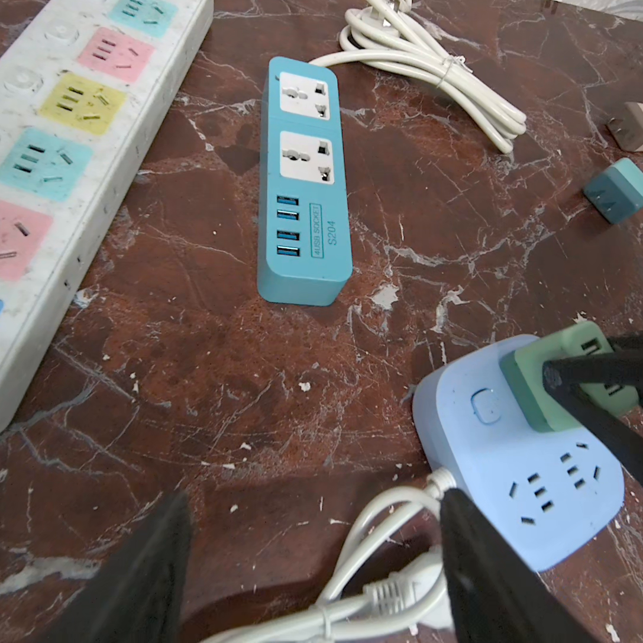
To have a horizontal scan of the image reach the green charger plug at (580,341) before the teal power strip at (303,210), should it begin at the right or left edge?
right

To have a horizontal scan of the image reach the teal power strip at (303,210) before the green charger plug at (580,341), should it begin at the left or right edge?
left

